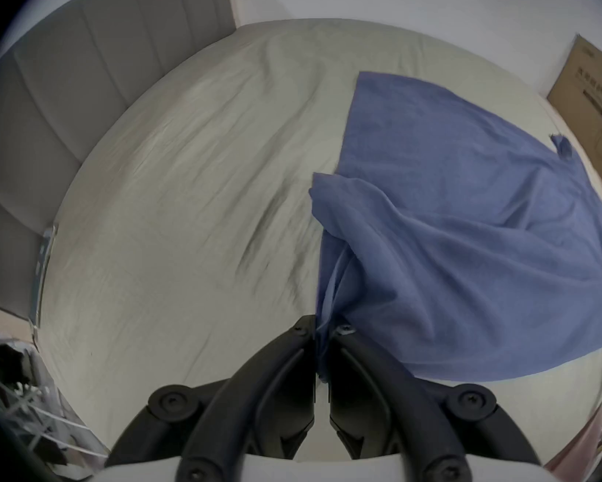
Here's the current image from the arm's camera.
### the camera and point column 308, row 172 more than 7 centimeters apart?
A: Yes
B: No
A: Yes

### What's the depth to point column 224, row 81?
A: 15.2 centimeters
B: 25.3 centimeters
B: 25.3 centimeters

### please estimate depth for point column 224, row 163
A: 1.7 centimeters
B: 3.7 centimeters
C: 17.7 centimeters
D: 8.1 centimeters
C: 17.7 centimeters

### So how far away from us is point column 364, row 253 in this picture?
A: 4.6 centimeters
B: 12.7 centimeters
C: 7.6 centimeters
B: 12.7 centimeters

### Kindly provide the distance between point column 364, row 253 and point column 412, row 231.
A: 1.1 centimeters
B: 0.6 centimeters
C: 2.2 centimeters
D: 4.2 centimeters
D: 4.2 centimeters

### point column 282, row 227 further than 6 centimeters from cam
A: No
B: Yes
B: Yes

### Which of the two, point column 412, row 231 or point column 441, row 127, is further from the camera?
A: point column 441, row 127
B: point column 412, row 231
A: point column 441, row 127

